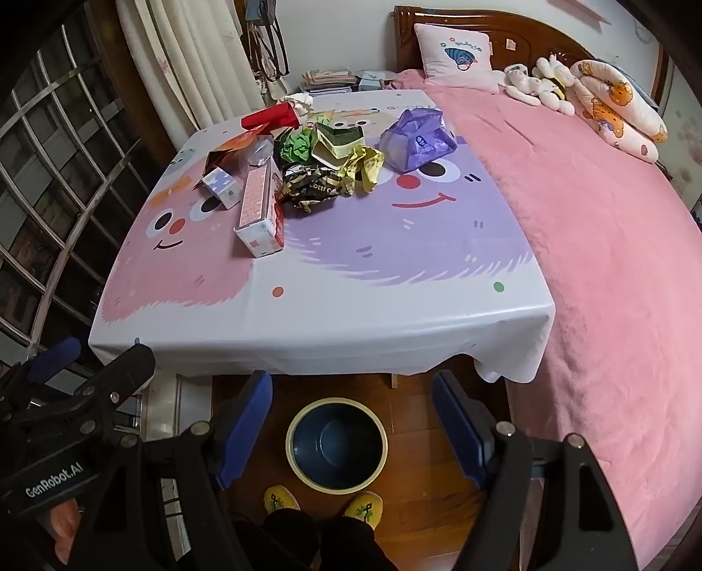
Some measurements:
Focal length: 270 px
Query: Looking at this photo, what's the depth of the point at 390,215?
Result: 30.6 centimetres.
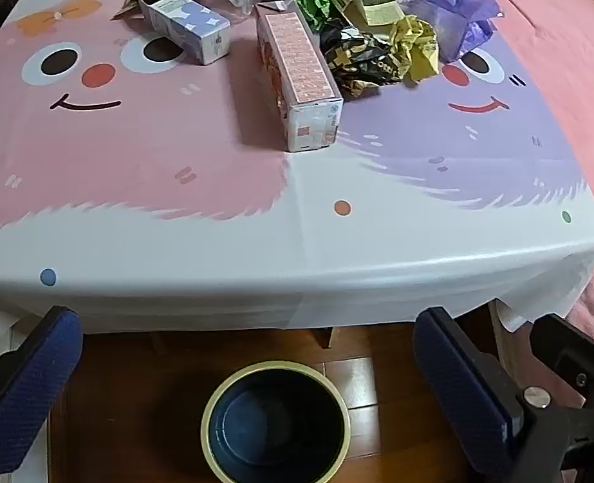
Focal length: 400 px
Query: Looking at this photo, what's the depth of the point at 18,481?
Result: 47.1 centimetres.
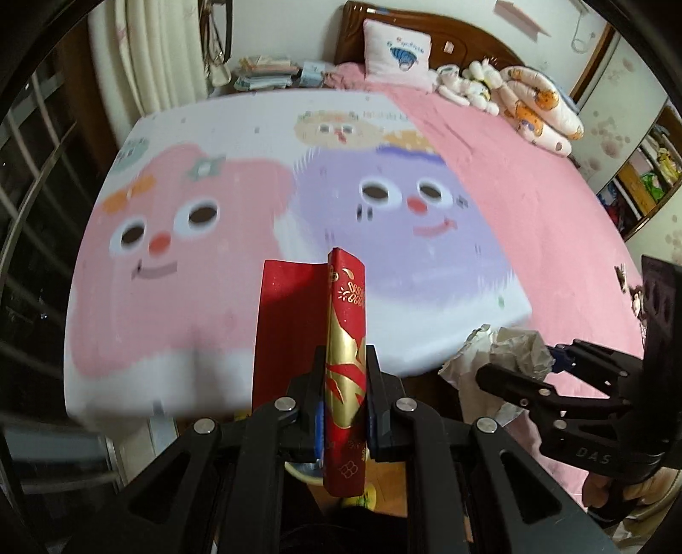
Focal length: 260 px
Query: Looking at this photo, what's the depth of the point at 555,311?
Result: 51.8 centimetres.
